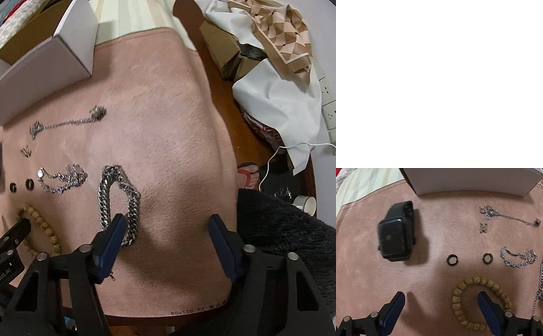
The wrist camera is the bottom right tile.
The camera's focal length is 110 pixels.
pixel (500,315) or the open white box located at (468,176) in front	pixel (500,315)
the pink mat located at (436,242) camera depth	12.6 cm
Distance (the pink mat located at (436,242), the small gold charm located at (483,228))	6.0 cm
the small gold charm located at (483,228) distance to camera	12.1 cm
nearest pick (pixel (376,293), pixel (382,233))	pixel (382,233)
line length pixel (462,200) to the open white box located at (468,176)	3.7 cm
